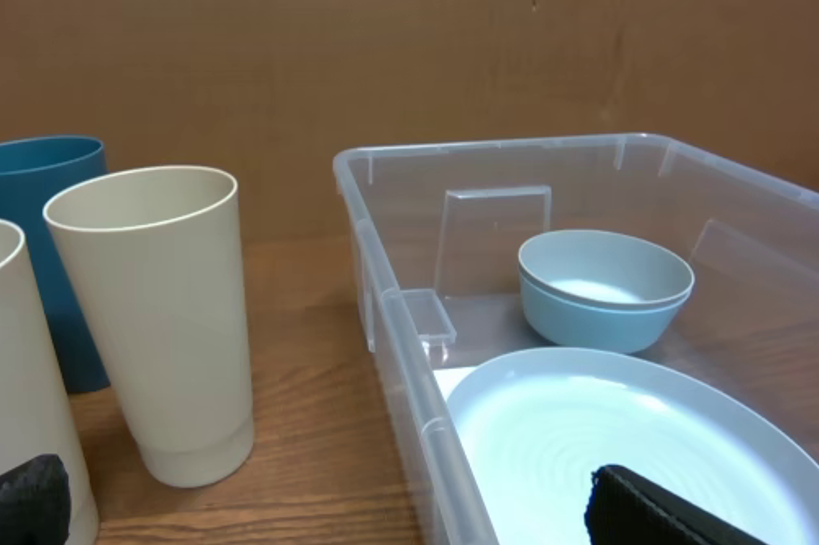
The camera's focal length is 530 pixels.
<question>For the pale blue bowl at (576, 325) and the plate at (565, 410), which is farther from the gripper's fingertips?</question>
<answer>pale blue bowl</answer>
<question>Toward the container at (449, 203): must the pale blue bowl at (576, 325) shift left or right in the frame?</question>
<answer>left</answer>
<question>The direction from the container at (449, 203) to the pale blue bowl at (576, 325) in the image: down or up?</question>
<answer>down</answer>
